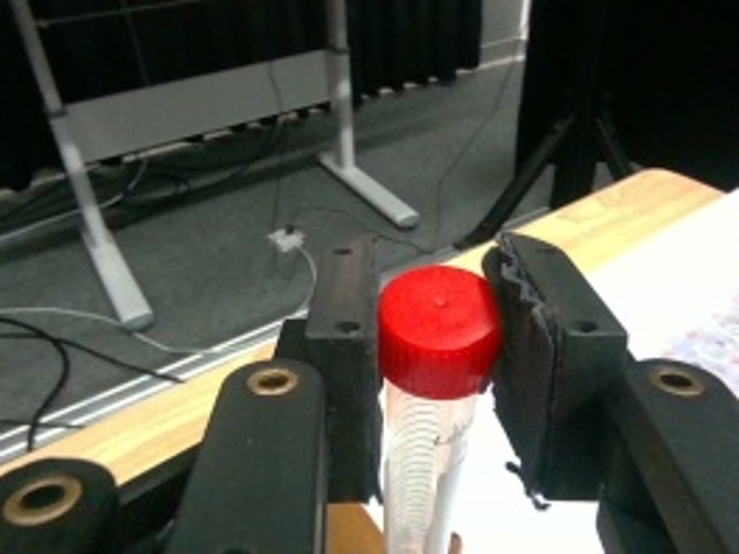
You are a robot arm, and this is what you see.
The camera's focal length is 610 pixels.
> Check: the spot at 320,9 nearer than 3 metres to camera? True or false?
True
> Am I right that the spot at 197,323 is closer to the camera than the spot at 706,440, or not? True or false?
False
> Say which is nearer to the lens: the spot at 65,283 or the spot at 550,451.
spot at 550,451
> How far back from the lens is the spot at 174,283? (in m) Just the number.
1.51
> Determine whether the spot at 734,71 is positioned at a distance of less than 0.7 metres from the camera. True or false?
False
